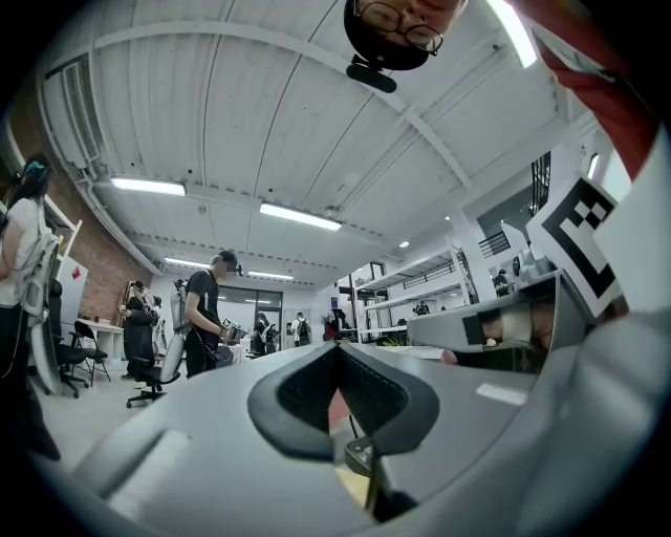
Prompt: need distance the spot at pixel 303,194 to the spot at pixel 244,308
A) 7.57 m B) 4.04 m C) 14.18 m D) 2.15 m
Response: B) 4.04 m

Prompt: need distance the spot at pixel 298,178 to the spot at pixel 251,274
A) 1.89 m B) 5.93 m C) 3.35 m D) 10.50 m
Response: C) 3.35 m

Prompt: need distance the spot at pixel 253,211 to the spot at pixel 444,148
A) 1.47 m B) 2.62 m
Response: B) 2.62 m

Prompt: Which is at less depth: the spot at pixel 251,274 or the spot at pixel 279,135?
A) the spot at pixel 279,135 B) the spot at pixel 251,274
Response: A) the spot at pixel 279,135

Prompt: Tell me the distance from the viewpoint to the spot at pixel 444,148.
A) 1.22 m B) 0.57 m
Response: A) 1.22 m

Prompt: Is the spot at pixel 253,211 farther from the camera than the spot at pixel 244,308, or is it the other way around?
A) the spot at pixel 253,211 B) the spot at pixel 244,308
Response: B) the spot at pixel 244,308

